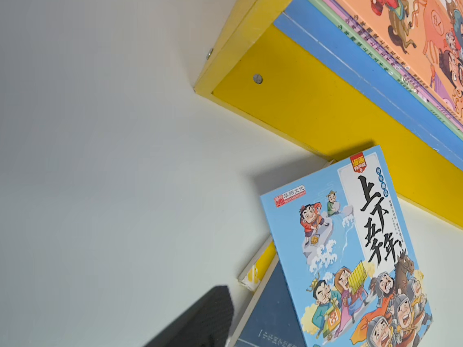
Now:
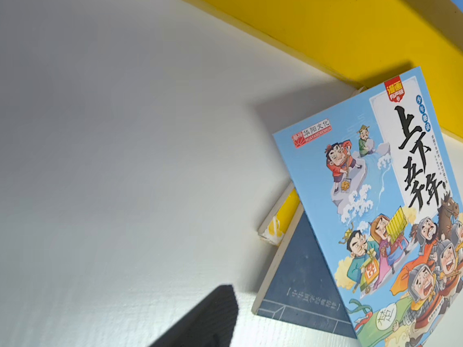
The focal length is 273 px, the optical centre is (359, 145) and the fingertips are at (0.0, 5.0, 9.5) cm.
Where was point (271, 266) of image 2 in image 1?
[247, 309]
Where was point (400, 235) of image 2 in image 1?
[360, 287]
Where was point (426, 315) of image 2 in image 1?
out of view
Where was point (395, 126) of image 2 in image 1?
[358, 192]
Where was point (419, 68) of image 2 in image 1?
[378, 146]
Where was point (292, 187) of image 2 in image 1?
[271, 240]
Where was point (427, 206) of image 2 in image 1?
[385, 261]
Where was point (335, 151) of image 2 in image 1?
[307, 211]
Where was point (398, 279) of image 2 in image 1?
[357, 328]
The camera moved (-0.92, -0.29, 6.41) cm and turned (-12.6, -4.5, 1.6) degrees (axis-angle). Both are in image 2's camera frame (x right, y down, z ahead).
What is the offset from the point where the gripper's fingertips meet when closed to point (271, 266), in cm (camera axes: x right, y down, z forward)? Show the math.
Same point in image 1: (247, 309)
Lens distortion: small, but non-square pixels can throw off triangulation
Estimated depth ≈ 19.3 cm
Right of the camera ≈ -6.3 cm
Down from the camera ≈ 8.0 cm
Offset = (right, down, depth) − fingertips = (-6.3, 8.0, 19.3) − (0.0, 5.0, 9.5) = (-6.3, 3.0, 9.8) cm
If I closed now, would that point be between the fingertips? no
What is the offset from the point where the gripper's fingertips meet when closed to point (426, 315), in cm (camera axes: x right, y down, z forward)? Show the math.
Same point in image 1: out of view, so can't triangulate
Estimated depth ≈ 27.3 cm
Right of the camera ≈ 6.7 cm
Down from the camera ≈ 16.0 cm
Offset = (right, down, depth) − fingertips = (6.7, 16.0, 27.3) − (0.0, 5.0, 9.5) = (6.7, 11.0, 17.8) cm
If I closed now, would that point be between the fingertips? no
